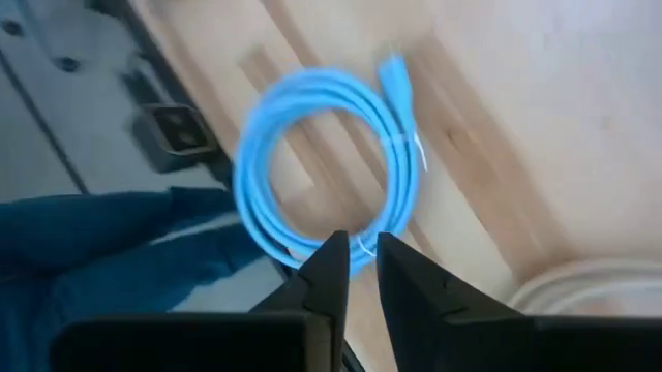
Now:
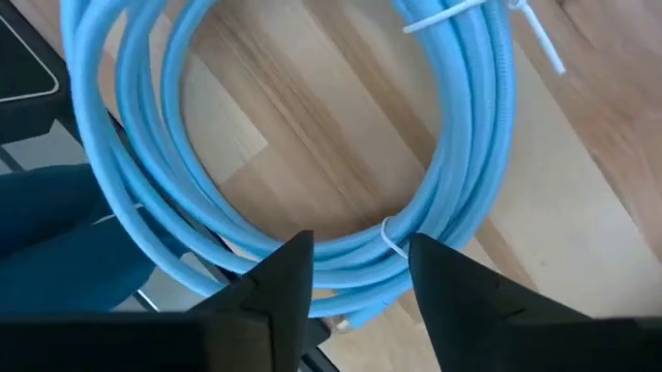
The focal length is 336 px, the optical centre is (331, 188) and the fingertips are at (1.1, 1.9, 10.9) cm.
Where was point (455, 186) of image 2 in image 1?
[398, 205]
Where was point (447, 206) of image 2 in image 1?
[392, 214]
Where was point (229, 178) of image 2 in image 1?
[288, 202]
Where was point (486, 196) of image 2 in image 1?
[409, 209]
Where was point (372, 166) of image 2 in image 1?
[363, 199]
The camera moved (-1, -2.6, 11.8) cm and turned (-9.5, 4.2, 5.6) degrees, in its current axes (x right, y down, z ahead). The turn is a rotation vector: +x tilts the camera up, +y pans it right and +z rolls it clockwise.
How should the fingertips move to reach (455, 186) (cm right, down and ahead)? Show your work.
Match in image 1: (398, 205)
Lens distortion: small
Without the rotation = (398, 205) rotated by (9.5, -4.2, -5.6) degrees = (372, 144)
Shift in x = 372 − 455 = -83 px
Pixels from centre = 372 − 331 = 41 px
Depth = (focal length × move right − pixels from centre × move ahead) ÷ shift = (336 × (-1) − 41 × 11.8) ÷ (-83) = (-336 − 483.8) ÷ (-83) = -819.8 ÷ (-83) = 9.9 cm
Right of the camera = (x − centre x) × depth ÷ focal length = (455 − 331) × 9.9 ÷ 336 = 3.7 cm
Down from the camera = (y − centre y) × depth ÷ focal length = (186 − 188) × 9.9 ÷ 336 = -0.1 cm
Offset = (right, down, depth) − fingertips = (3.7, -0.1, 9.9) − (1.1, 1.9, 10.9) = (2.6, -2.0, -1.0) cm
Would the fingertips close on that exact spot? no
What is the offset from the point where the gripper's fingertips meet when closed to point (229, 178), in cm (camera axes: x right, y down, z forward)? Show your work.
Match in image 1: (288, 202)
Lens distortion: small
Without the rotation = (288, 202) rotated by (9.5, -4.2, -5.6) degrees = (261, 151)
Shift in x = 261 − 229 = 32 px
Pixels from centre = 261 − 331 = -70 px
Depth = (focal length × move right − pixels from centre × move ahead) ÷ shift = (336 × (-1) − (-70) × 11.8) ÷ 32 = (-336 − (-826)) ÷ 32 = 490 ÷ 32 = 15.3 cm
Right of the camera = (x − centre x) × depth ÷ focal length = (229 − 331) × 15.3 ÷ 336 = -4.6 cm
Down from the camera = (y − centre y) × depth ÷ focal length = (178 − 188) × 15.3 ÷ 336 = -0.5 cm
Offset = (right, down, depth) − fingertips = (-4.6, -0.5, 15.3) − (1.1, 1.9, 10.9) = (-5.7, -2.4, 4.4) cm
Would the fingertips close on that exact spot? no
